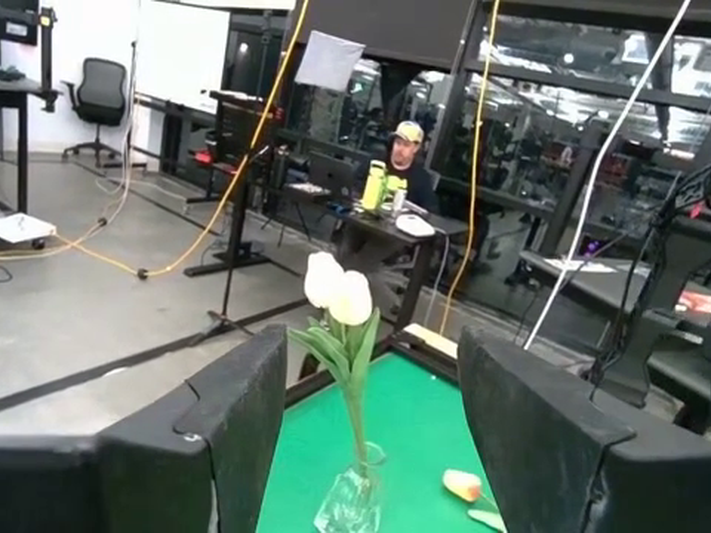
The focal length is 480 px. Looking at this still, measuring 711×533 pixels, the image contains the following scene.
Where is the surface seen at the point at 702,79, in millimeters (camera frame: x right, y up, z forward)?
(2124, 1149, 3075)

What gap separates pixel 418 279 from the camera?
2569 mm

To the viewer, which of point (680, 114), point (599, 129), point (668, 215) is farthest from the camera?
point (680, 114)

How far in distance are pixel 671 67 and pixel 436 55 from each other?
148.9cm

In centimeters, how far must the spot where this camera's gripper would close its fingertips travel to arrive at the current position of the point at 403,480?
59.1

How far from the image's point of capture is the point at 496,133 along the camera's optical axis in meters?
3.652

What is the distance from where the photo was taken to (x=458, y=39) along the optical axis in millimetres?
3499

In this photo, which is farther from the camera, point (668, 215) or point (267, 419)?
point (668, 215)

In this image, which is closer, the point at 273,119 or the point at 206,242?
the point at 273,119

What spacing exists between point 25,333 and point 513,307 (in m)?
3.198

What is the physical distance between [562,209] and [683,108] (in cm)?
235.9

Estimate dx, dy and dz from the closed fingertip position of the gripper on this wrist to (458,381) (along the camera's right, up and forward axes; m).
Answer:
(0.018, -0.003, -0.011)

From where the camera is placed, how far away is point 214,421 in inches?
2.46

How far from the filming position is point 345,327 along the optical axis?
0.395 meters

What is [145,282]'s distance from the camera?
292.4cm

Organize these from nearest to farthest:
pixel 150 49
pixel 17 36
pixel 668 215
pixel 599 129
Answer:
pixel 668 215, pixel 599 129, pixel 17 36, pixel 150 49

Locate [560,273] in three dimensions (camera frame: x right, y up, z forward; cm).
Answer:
(55.2, -1.8, 133.2)

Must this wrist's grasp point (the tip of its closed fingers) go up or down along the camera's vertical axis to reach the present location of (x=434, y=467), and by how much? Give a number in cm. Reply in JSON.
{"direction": "down", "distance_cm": 26.1}

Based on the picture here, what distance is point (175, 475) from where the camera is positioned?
0.044 metres

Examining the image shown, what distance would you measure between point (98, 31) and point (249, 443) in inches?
215.08

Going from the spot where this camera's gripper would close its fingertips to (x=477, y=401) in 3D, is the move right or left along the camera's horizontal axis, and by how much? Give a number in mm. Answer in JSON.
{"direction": "right", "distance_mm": 20}

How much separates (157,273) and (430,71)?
95.71 inches

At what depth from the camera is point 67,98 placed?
447.9 cm

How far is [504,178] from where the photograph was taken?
3679 millimetres

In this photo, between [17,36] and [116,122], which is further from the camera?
[116,122]

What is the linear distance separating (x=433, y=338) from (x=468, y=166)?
9.396 ft

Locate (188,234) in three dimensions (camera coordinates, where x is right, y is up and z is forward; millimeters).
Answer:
(-1363, 260, 3843)
